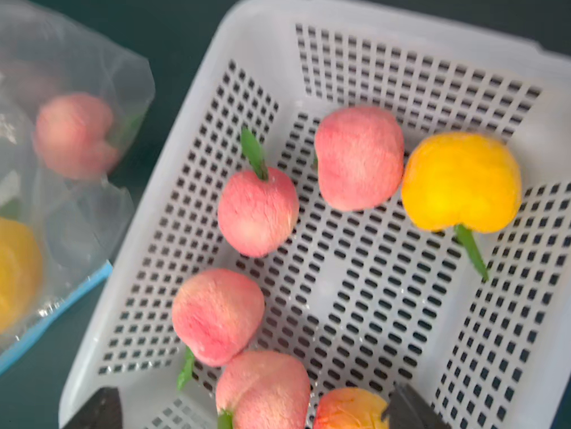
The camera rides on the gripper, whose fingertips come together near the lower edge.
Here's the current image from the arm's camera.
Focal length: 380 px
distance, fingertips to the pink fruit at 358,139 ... 0.208 meters
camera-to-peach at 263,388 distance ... 0.271 meters
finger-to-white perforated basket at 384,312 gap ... 0.247 meters
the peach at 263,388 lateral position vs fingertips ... 0.009 meters right
